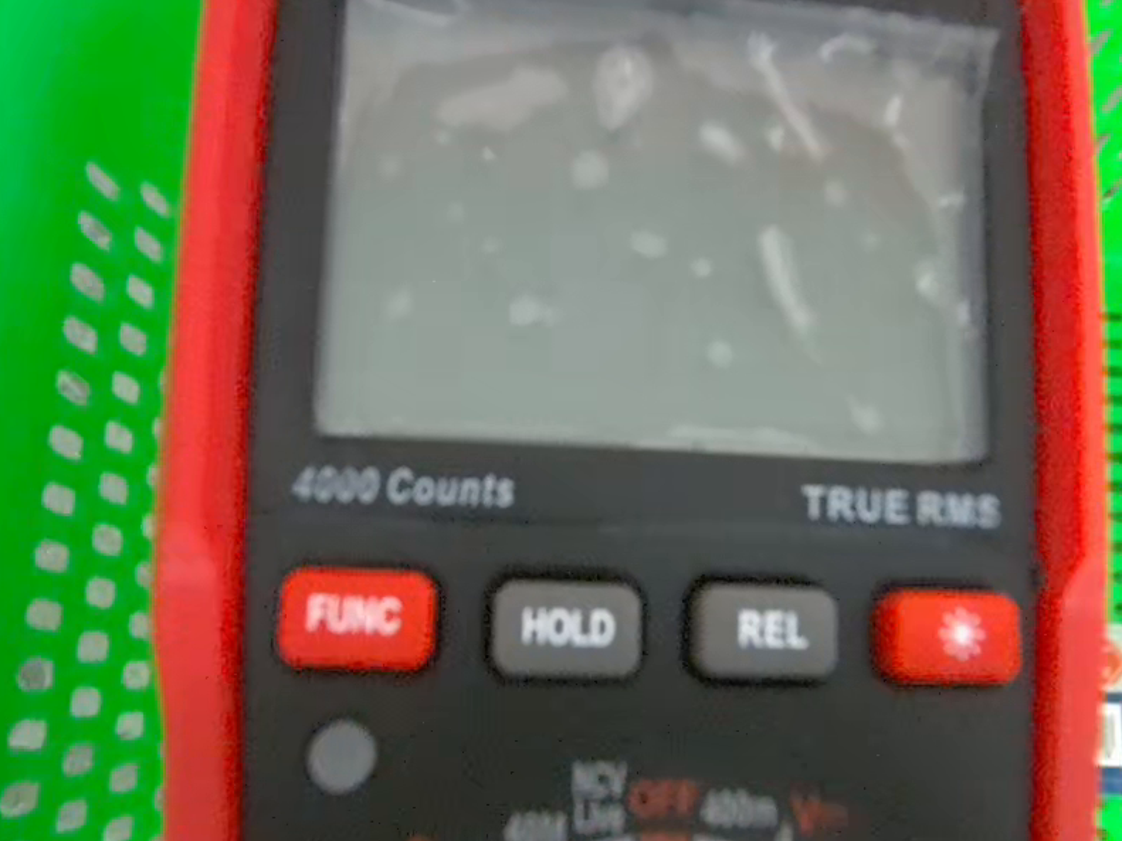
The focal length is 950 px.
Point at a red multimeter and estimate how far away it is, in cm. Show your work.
Position in the image: (637, 477)
Opposite edges: (160, 535), (1101, 564)
Size in the image = sqrt((1101 - 160)**2 + (564 - 535)**2) = 941 px
Physical size ~ 6.9 cm
Distance from the camera = focal length * physical size / size in the image = 950 * 6.9 / 941 = 7.0 cm
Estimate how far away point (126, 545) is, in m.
0.149
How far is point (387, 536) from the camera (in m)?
0.069
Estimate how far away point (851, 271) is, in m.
0.074
